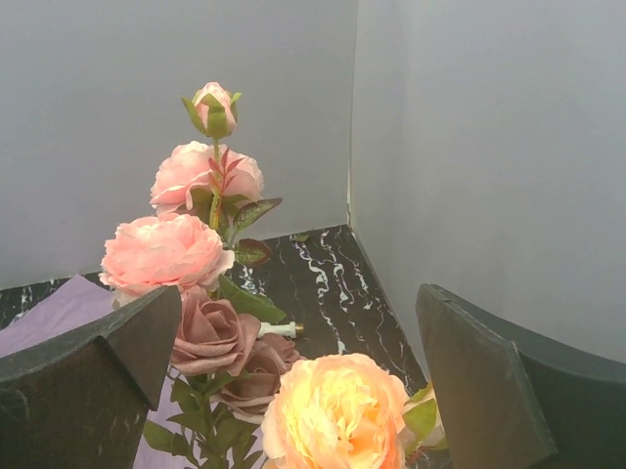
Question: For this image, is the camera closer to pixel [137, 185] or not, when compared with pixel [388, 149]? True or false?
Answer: false

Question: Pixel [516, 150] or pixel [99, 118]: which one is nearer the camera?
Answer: pixel [516, 150]

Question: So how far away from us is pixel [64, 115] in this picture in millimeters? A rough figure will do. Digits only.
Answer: 650

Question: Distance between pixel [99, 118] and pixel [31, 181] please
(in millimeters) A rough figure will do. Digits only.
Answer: 167

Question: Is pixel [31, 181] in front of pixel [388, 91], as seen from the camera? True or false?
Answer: false

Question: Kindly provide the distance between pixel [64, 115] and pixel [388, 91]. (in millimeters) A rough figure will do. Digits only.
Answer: 497

